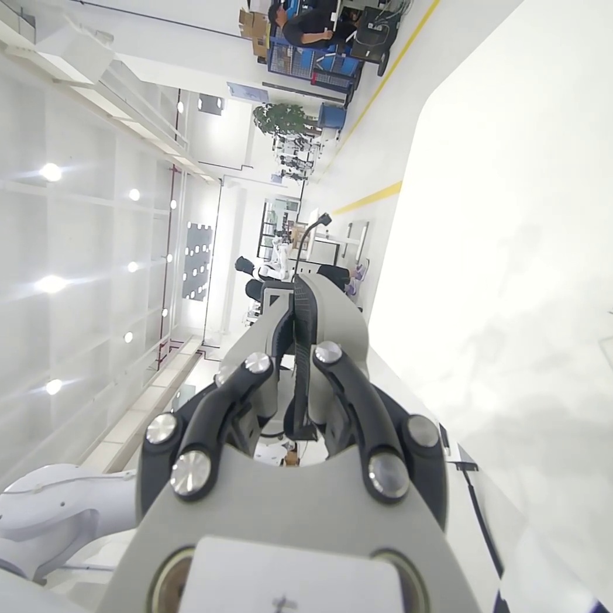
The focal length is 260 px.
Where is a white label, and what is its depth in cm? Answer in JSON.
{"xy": [233, 578], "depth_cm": 4.5}
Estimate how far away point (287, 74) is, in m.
4.030
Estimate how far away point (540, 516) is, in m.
0.235
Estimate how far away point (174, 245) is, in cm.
689.9
